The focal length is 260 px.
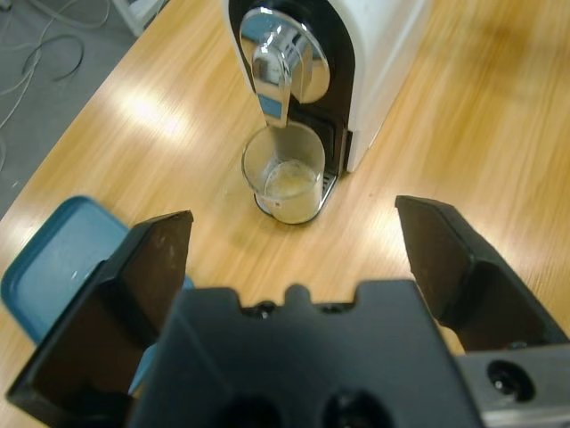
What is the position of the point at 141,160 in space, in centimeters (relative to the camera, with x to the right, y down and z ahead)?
(-20.8, -9.9, 36.7)

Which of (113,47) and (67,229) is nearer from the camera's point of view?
(67,229)

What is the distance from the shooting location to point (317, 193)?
0.26 m

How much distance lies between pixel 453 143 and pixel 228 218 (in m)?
0.29

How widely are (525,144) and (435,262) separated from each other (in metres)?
0.34

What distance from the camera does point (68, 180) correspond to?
371mm

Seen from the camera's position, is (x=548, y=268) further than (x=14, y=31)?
No

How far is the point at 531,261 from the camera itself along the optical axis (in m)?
0.28

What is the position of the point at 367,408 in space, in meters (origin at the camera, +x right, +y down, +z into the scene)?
(0.012, 0.028, 0.041)

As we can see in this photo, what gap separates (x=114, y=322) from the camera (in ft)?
0.24

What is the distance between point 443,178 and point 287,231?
0.20 metres

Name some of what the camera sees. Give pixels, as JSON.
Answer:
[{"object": "coffee", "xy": [287, 185]}]

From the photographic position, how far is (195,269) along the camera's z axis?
1.047ft

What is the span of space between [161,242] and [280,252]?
223mm

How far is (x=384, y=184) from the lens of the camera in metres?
0.32

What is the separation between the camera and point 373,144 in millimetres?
337

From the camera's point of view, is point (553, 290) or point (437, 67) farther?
point (437, 67)

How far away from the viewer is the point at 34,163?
1327 mm
